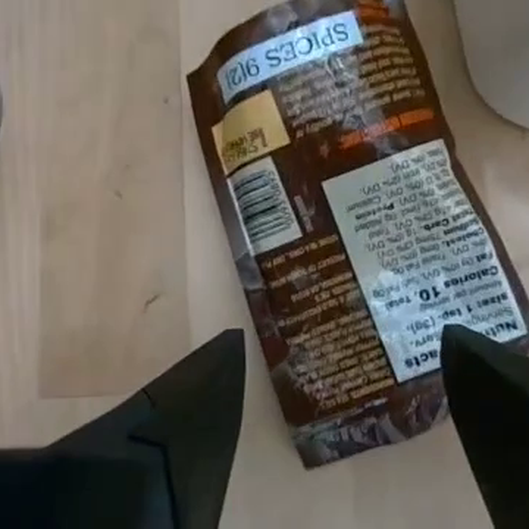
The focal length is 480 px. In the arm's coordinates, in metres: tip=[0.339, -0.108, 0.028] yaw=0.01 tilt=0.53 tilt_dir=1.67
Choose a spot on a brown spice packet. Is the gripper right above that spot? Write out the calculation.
Brown spice packet: pixel (371, 254)
Spot straight below the gripper: (335, 348)
Offset right in the image ≈ 0.010 m
Offset up in the image ≈ 0.027 m
Image right, in the arm's axes = (cos(yaw), sin(yaw)) = (cos(0.01), sin(0.01)) = (1.000, 0.010)
Image up, in the arm's axes = (-sin(yaw), cos(yaw)) = (-0.010, 1.000)
Move = offset right × image right + offset up × image up = 0.010 × (1.000, 0.010) + 0.027 × (-0.010, 1.000) = (0.010, 0.027) m
Goal = tip + move = (0.339, -0.108) + (0.010, 0.027) = (0.349, -0.081) m
Distance to move = √(0.010² + 0.027²) = 0.029 m
Lined up (within 0.02 m)? 0.029 ≥ 0.02, so no
